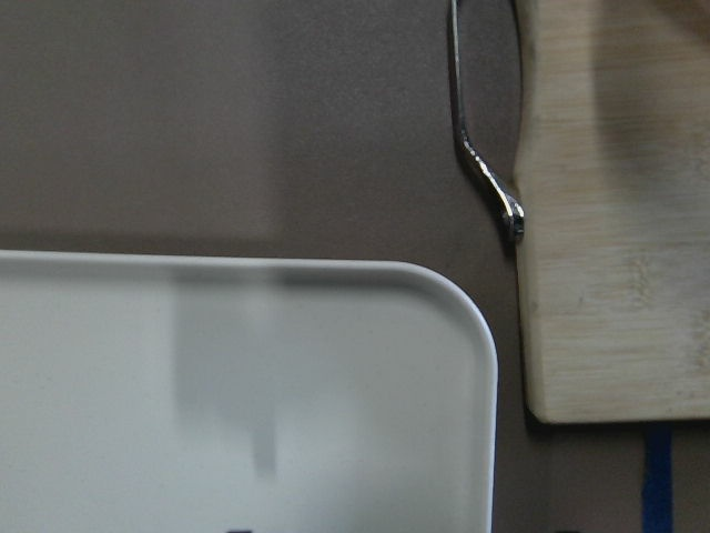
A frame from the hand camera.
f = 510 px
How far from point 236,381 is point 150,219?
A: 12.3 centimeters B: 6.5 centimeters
B
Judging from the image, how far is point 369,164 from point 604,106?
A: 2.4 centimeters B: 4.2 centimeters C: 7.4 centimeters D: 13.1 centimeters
C
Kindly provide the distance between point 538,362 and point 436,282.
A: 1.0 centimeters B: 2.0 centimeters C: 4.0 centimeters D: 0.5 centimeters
C
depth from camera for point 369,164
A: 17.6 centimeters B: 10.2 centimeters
A
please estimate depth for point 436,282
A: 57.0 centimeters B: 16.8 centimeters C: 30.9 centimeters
B
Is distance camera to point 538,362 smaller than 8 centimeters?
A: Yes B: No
B
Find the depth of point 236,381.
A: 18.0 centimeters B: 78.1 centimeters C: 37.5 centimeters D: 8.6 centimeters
A
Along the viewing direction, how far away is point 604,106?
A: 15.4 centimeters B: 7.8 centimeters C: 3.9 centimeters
A
